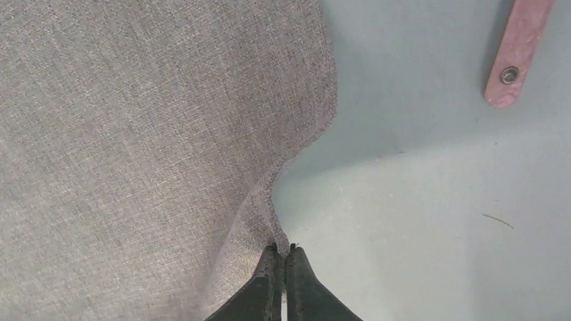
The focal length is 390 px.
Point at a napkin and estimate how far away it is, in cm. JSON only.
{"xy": [86, 150], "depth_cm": 19.4}
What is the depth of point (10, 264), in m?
0.248
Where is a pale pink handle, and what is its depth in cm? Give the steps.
Pixel: (517, 47)
Edges: (499, 43), (534, 56)
Span in the image = √((534 − 499)² + (56 − 43)²) = 37 px
True span ≈ 1.3 cm
Depth = focal length × true span ÷ span in the image = 390 × 1.3 ÷ 37 = 13.7 cm
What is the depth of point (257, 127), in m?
0.171
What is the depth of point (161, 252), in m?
0.218
